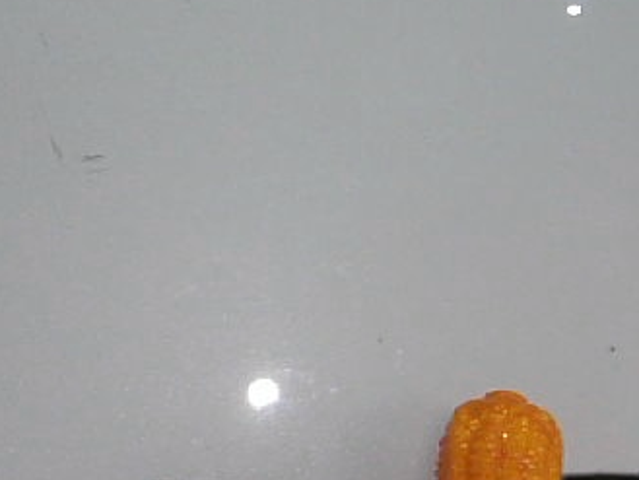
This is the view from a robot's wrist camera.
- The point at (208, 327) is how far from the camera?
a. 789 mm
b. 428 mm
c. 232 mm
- b.
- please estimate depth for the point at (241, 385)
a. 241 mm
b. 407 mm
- b.
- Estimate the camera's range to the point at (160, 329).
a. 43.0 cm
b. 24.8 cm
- a.
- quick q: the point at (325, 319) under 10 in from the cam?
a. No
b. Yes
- a.
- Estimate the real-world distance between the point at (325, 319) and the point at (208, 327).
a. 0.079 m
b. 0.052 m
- b.
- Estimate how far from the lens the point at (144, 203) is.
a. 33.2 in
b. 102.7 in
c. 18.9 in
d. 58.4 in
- c.
